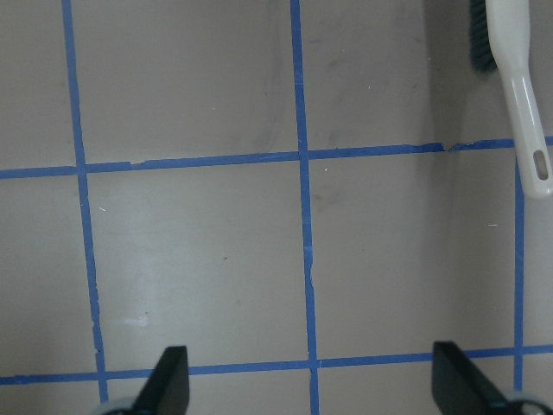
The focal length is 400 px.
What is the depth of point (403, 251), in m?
0.451
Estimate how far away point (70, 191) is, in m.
0.440
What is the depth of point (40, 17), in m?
0.421
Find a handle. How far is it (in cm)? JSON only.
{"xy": [532, 156], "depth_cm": 35.7}
